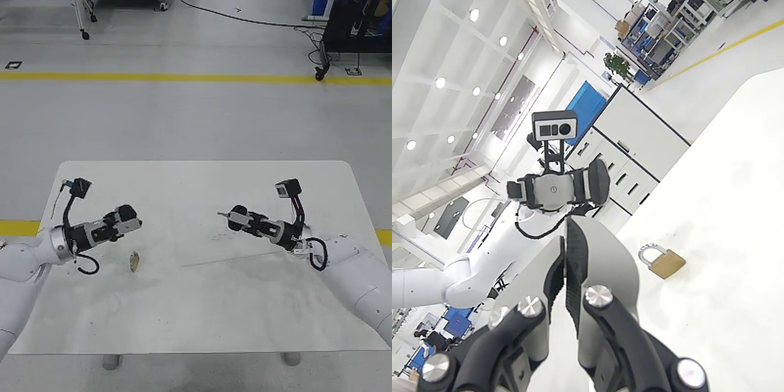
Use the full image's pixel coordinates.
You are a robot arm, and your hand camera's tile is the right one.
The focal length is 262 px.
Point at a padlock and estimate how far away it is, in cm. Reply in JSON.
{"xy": [662, 260], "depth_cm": 38.4}
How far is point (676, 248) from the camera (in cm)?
42.0
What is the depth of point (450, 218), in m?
6.094
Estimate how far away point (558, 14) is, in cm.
563.5
